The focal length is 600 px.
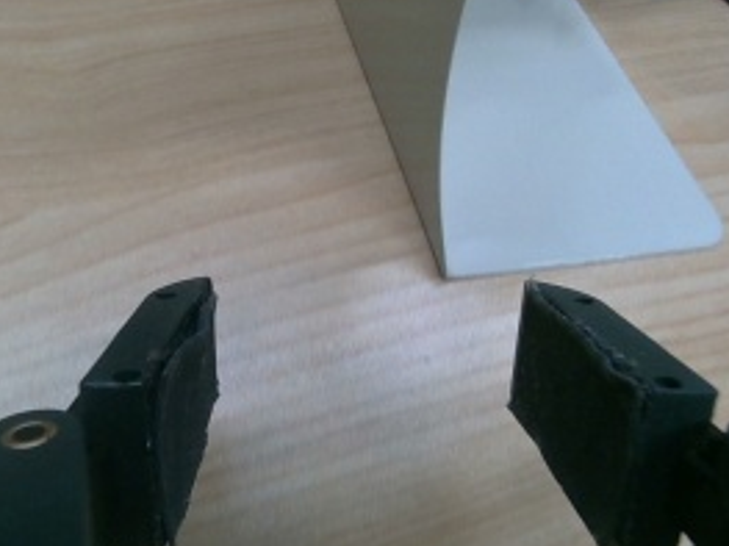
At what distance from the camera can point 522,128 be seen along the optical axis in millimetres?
181

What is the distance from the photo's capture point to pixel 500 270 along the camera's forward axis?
15.1 centimetres

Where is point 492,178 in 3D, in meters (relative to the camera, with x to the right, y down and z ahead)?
(0.034, -0.025, 0.168)

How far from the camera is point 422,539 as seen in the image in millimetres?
113

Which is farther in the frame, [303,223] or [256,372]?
[303,223]

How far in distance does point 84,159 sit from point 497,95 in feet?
0.395

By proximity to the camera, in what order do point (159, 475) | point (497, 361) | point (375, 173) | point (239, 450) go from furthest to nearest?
1. point (375, 173)
2. point (497, 361)
3. point (239, 450)
4. point (159, 475)

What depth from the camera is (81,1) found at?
6.99 inches

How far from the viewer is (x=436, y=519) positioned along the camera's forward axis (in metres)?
0.115

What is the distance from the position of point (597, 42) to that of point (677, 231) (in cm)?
7.9

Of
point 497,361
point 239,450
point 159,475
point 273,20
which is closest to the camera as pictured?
point 159,475

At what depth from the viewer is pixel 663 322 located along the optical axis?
152 millimetres

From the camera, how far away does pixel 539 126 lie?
18.3cm

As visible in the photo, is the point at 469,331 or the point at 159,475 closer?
the point at 159,475

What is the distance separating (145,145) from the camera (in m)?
0.152

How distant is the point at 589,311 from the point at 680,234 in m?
0.097

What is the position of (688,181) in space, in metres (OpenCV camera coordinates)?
(0.092, -0.026, 0.182)

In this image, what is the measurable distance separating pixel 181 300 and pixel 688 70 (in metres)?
0.198

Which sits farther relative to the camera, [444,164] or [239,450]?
[444,164]

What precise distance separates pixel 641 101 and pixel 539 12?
0.158 ft

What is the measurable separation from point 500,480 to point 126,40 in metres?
0.154

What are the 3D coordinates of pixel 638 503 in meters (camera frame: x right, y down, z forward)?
(0.032, 0.027, 0.072)

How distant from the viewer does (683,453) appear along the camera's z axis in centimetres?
7.1
